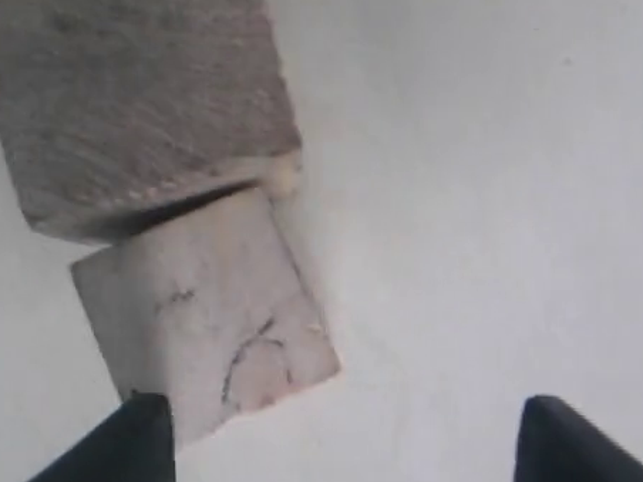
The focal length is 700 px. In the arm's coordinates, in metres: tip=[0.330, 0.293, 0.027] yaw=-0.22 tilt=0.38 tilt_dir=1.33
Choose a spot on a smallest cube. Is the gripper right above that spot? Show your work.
Smallest cube: at (206, 323)
Going straight down, the gripper lands at: (335, 387)
Gap right in the picture ≈ -0.025 m
Gap up in the picture ≈ 0.019 m
Picture right, in the arm's axes = (cos(yaw), sin(yaw)) = (cos(-0.22), sin(-0.22)) = (0.976, -0.218)
Picture up, in the arm's axes = (-sin(yaw), cos(yaw)) = (0.218, 0.976)
Move = gap right × picture right + gap up × picture up = -0.025 × (0.976, -0.218) + 0.019 × (0.218, 0.976) = (-0.020, 0.024) m
Target = tip + move = (0.330, 0.293) + (-0.020, 0.024) = (0.310, 0.317) m
Length of the move = √((-0.020)² + 0.024²) = 0.031 m
Lined up (within 0.02 m)? 0.031 ≥ 0.02, so no
